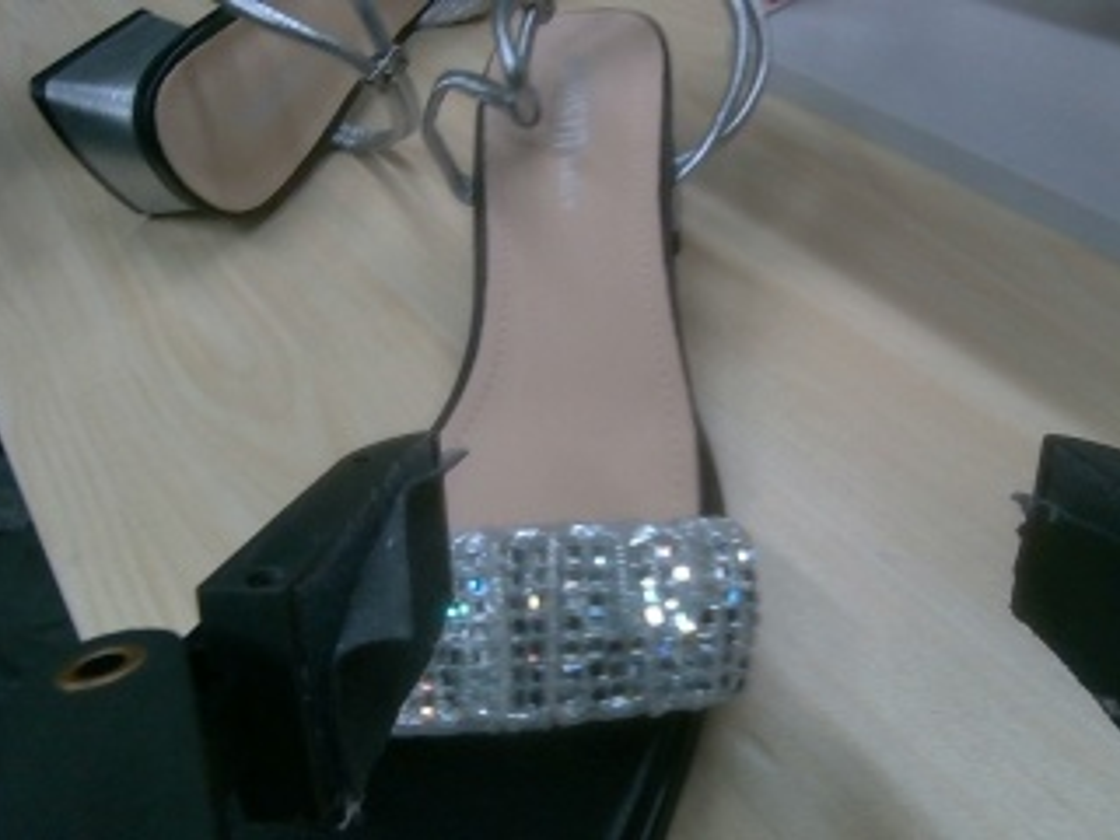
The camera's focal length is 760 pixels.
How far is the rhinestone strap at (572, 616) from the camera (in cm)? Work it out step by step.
Actual size ≈ 3.4 cm
Opposite edges: (569, 528), (577, 724)
Apparent size = √((577 − 569)² + (724 − 528)²) = 196 px
Depth = focal length × actual size ÷ apparent size = 760 × 3.4 ÷ 196 = 13.2 cm
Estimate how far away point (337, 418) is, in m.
0.203
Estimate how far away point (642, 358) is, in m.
0.198
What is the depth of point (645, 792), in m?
0.138
